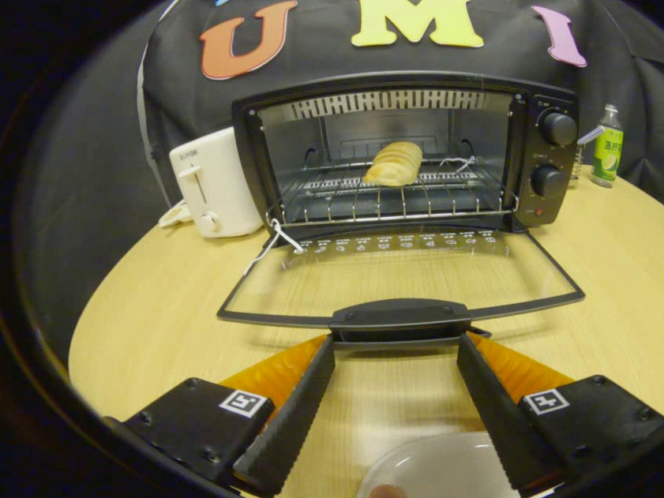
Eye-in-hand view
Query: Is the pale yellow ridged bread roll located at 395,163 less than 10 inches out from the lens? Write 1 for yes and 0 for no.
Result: 1
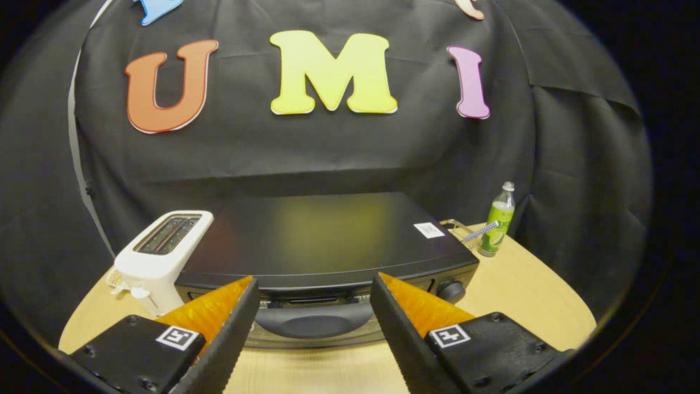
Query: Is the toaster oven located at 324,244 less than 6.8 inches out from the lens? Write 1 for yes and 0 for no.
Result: 0
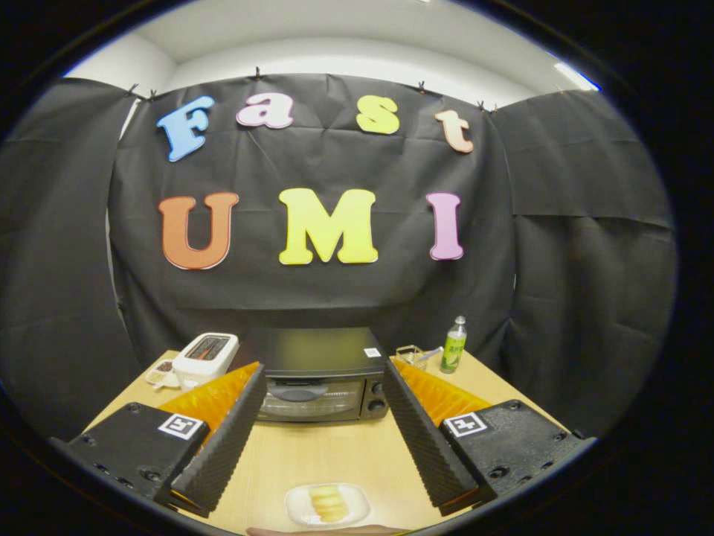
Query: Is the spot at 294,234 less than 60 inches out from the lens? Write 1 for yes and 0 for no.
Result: 1
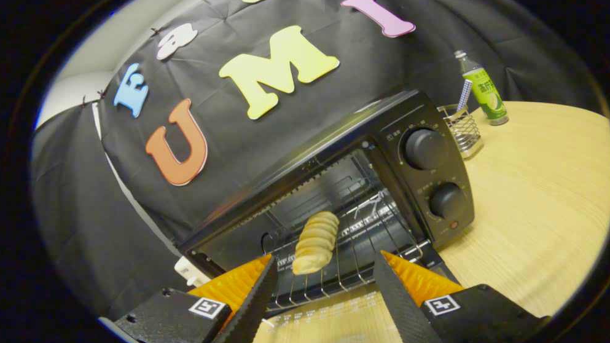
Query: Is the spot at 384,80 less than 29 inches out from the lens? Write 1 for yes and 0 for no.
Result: 1
